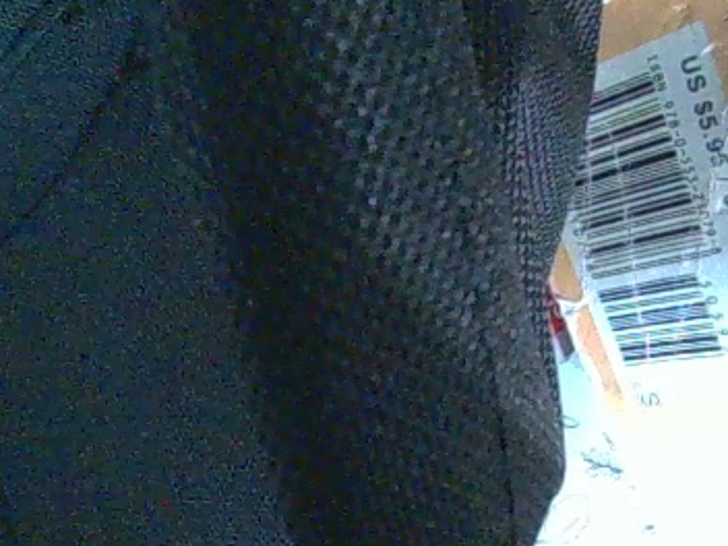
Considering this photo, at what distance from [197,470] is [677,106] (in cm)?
10.1

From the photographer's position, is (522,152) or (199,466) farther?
(199,466)

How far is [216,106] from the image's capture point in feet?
0.190

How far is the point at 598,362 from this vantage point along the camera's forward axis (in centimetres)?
13.0

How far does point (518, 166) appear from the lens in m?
0.086

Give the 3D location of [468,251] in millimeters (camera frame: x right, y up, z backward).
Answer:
(8, 2, -65)

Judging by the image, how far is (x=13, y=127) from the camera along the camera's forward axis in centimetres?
16.1

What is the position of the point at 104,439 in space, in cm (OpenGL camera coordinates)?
(-5.2, -3.4, -16.4)

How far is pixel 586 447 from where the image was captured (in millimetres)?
168

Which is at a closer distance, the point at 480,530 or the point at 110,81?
the point at 480,530

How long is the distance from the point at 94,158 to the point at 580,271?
0.298 ft

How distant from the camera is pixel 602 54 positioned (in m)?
0.108

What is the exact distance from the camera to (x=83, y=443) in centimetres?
17.0

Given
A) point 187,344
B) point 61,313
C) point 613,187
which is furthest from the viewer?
point 61,313

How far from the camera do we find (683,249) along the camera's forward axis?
111 mm

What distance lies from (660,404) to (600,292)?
21 mm

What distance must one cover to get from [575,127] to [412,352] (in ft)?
0.157

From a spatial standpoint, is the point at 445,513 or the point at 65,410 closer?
the point at 445,513

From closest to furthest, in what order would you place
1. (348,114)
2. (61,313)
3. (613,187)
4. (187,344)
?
(348,114) → (613,187) → (187,344) → (61,313)

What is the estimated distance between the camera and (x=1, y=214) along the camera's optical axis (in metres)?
0.174

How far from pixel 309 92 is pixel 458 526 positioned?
0.036 m

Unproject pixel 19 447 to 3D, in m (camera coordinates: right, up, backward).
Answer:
(-0.078, -0.040, -0.186)
